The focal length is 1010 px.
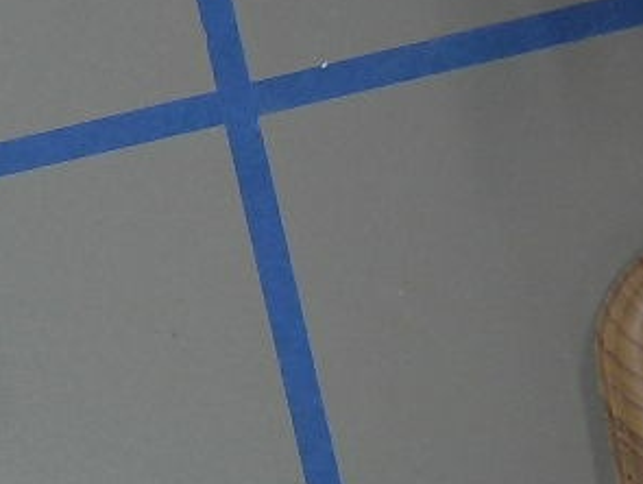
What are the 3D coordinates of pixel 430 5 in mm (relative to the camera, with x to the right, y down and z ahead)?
(31, -68, 293)

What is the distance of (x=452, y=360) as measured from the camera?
293 mm

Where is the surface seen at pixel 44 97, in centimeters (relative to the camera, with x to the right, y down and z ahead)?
(-8.1, -4.3, 29.3)

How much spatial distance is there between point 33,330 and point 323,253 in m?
0.088

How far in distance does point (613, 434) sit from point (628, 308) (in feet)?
0.117

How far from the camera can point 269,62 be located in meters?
0.293

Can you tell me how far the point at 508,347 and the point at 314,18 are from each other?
0.360 ft

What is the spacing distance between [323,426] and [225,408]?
0.029 meters

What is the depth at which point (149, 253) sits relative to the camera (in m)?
0.293

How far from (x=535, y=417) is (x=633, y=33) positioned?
0.112 meters

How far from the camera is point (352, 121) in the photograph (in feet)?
0.962

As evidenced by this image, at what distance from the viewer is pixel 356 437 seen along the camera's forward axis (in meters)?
0.293

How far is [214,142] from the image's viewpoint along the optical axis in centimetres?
29.3

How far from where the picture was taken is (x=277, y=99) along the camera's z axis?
0.961ft

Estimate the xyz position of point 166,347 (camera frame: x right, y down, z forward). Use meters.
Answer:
(-0.045, 0.031, 0.293)

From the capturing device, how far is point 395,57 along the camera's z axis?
0.960 ft

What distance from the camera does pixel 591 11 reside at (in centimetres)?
29.3

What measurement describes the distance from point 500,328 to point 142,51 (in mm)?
131
